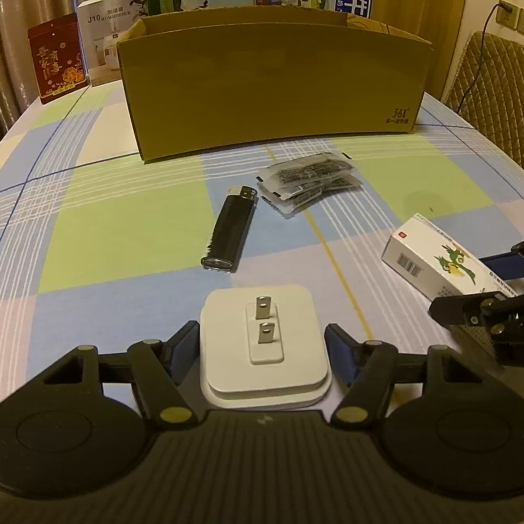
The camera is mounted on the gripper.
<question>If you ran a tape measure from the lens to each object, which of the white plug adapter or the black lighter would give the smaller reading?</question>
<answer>the white plug adapter</answer>
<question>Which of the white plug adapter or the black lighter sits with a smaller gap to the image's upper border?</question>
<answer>the black lighter</answer>
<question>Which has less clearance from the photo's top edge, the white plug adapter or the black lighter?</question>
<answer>the black lighter</answer>
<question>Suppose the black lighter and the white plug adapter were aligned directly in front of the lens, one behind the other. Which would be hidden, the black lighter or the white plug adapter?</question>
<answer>the black lighter</answer>
